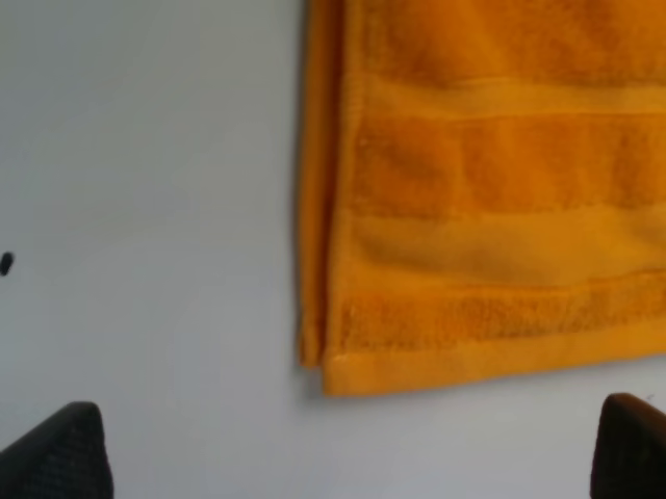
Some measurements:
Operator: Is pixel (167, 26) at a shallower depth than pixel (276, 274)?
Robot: Yes
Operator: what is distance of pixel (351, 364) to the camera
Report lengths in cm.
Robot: Roughly 21.5 cm
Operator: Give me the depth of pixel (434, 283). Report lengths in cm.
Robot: Roughly 21.7 cm
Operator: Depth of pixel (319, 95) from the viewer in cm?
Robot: Roughly 18.3 cm
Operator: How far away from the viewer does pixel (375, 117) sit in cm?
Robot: Roughly 18.9 cm
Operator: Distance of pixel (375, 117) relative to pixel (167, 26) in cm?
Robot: Roughly 6.4 cm
